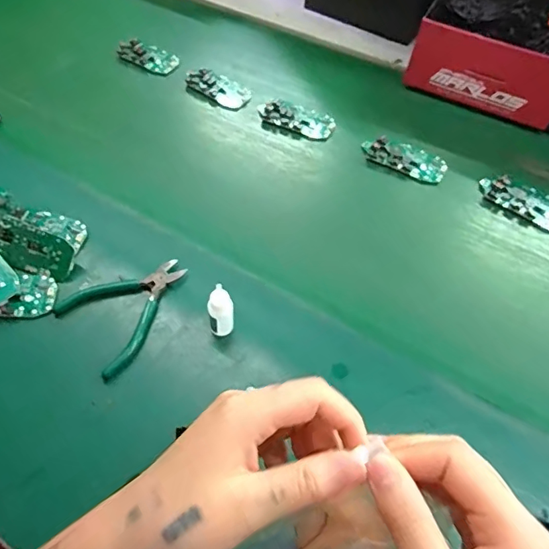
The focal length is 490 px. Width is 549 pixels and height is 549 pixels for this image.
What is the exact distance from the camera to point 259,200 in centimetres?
56.4

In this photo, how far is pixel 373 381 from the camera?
45.1cm

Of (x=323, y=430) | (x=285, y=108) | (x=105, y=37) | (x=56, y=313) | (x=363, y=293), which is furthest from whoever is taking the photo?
(x=105, y=37)

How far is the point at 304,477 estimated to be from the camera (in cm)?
23.8

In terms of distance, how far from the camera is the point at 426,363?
1.539ft

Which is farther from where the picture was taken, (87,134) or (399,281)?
(87,134)

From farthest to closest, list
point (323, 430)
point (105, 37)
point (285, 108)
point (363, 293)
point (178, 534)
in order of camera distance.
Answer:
point (105, 37) > point (285, 108) > point (363, 293) > point (323, 430) > point (178, 534)

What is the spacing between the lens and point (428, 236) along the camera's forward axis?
0.546m

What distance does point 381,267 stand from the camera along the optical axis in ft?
1.717

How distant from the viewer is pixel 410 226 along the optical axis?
55.1cm

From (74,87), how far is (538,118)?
2.036ft

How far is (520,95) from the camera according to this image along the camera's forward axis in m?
0.613

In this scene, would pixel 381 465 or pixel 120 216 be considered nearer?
pixel 381 465

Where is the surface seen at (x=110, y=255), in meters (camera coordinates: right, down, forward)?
(-0.175, -0.021, 0.503)

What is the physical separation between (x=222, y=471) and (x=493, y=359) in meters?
0.327

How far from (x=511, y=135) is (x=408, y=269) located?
26.1 cm

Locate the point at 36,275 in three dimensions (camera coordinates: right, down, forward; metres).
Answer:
(-0.242, 0.000, 0.473)

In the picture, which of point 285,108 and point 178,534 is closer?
point 178,534

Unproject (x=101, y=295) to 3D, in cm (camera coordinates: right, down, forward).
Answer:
(-17.2, 1.9, 47.0)

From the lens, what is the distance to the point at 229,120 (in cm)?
62.6

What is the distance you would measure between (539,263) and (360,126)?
0.876ft

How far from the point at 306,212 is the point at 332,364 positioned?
0.182 metres

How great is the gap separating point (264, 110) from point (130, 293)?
0.307 meters
